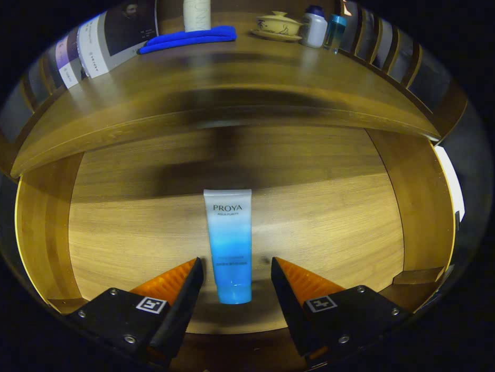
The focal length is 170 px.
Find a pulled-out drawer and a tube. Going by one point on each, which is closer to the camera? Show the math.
Pulled-out drawer: pixel (326, 224), depth ~ 16.8 cm
Tube: pixel (230, 245), depth ~ 12.9 cm
Compare the depths: 12.9 < 16.8
Answer: tube
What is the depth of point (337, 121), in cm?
9.2
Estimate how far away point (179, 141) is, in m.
0.20
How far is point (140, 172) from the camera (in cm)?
18.0
